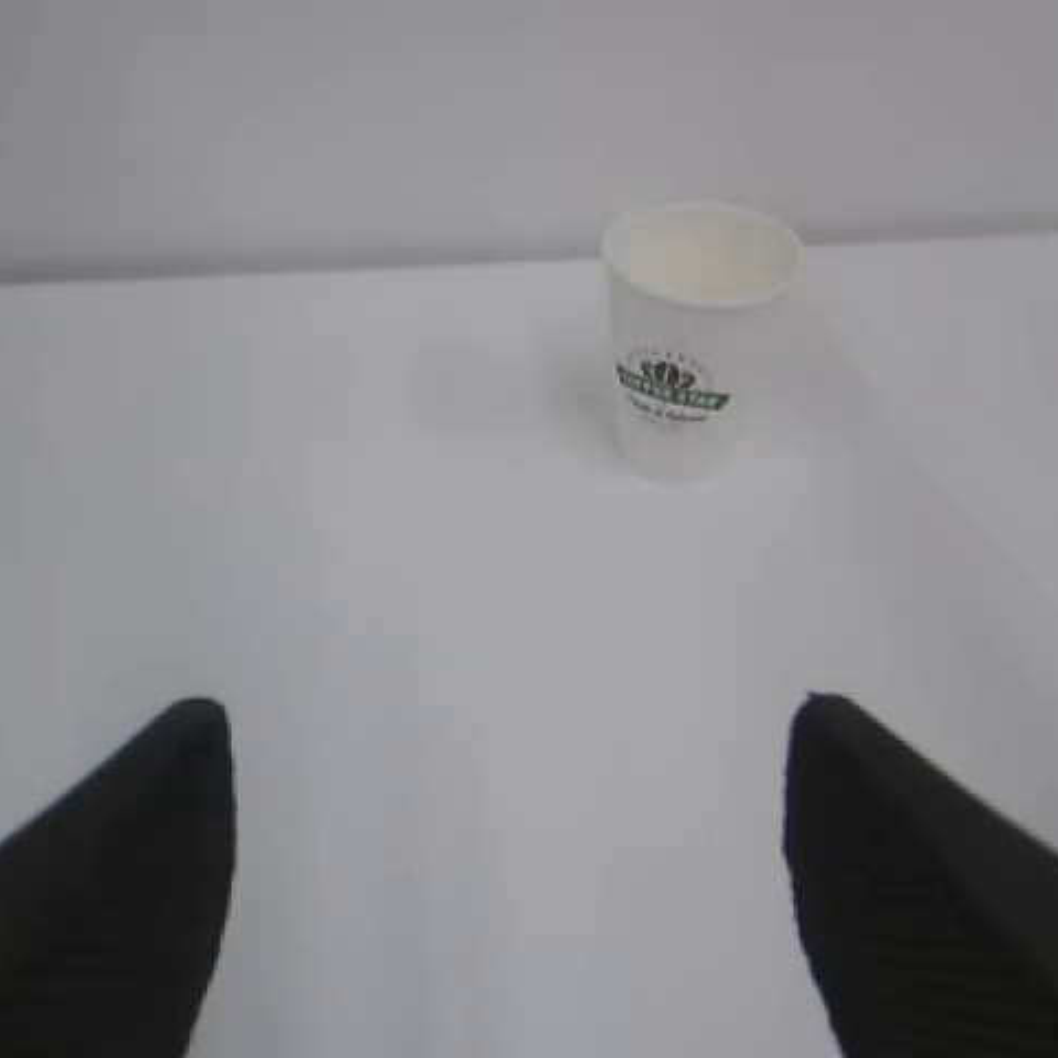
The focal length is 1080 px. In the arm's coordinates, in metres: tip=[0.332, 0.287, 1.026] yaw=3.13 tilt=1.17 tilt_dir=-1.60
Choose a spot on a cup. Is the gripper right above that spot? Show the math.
Cup: pixel (693, 336)
Where the gripper would land: below the picture
Error right in the picture ≈ 0.094 m
Error up in the picture ≈ 0.330 m
Picture right, in the arm's axes = (cos(yaw), sin(yaw)) = (cos(3.13), sin(3.13)) = (-1.000, 0.012)
Picture up, in the arm's axes = (-sin(yaw), cos(yaw)) = (-0.012, -1.000)
Move = error right × picture right + error up × picture up = 0.094 × (-1.000, 0.012) + 0.330 × (-0.012, -1.000) = (-0.098, -0.329) m
Target = tip + move = (0.332, 0.287) + (-0.098, -0.329) = (0.234, -0.042) m
Length of the move = √((-0.098)² + (-0.329)²) = 0.343 m
Lined up (within 0.02 m)? 0.343 ≥ 0.02, so no
